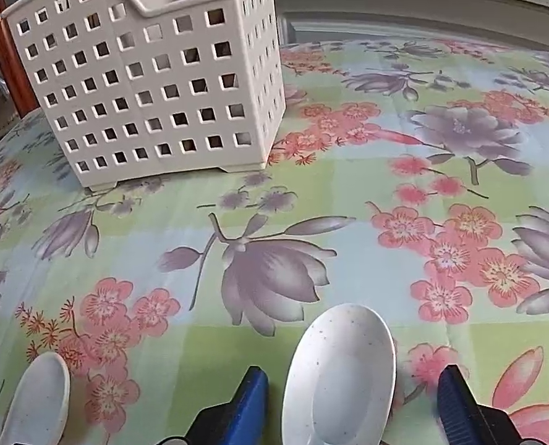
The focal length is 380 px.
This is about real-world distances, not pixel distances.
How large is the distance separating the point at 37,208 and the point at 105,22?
16.6 centimetres

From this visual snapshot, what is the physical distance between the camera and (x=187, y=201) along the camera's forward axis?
0.218 metres

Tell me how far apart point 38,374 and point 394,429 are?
0.142 meters

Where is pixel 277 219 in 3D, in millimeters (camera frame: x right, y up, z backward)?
(1, 2, -191)

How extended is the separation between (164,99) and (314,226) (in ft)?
0.356

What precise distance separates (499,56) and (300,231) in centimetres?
34.8

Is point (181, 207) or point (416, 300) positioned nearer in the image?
point (416, 300)

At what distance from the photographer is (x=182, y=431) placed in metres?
0.119

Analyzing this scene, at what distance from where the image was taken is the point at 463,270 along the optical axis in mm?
146

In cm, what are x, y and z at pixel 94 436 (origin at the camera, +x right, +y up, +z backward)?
(-7.7, -7.9, -12.3)

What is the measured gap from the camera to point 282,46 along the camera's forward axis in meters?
0.431

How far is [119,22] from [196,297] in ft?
0.476

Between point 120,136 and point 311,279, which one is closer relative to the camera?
point 311,279

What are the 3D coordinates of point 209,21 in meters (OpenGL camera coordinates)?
(-0.035, 0.098, -0.165)

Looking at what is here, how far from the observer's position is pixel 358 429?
0.099m

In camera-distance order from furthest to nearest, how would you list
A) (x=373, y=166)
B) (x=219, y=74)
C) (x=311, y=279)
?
(x=373, y=166), (x=219, y=74), (x=311, y=279)

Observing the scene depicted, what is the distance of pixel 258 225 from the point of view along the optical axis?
7.50 inches

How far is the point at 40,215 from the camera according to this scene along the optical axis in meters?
0.257

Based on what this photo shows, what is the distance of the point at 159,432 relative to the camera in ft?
0.396

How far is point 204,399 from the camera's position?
0.128m

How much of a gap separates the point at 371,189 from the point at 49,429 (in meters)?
0.189

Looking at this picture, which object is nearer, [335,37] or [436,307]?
[436,307]

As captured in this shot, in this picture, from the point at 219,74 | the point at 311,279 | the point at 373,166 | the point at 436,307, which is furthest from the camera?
the point at 373,166
